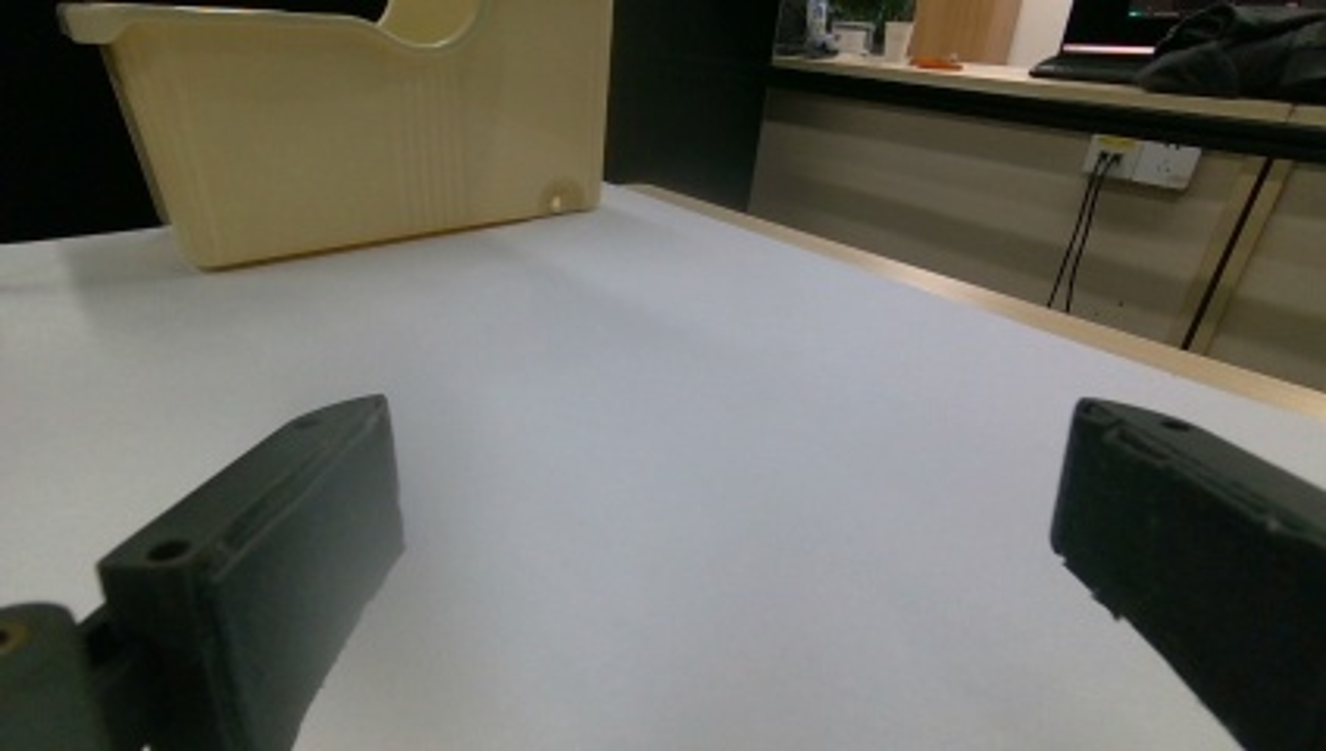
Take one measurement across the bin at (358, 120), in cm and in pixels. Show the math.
Physical size ≈ 33.3 cm
Edges: (134, 136), (606, 131)
Apparent size = √((606 - 134)² + (136 - 131)²) = 472 px
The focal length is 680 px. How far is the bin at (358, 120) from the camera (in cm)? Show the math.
Depth = focal length × physical size / apparent size = 680 × 33.3 / 472 = 48.0 cm
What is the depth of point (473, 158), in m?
0.53
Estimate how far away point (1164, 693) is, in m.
0.19
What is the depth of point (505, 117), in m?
0.53
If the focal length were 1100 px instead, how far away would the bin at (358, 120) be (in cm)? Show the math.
Depth = focal length × physical size / apparent size = 1100 × 33.3 / 472 = 77.6 cm
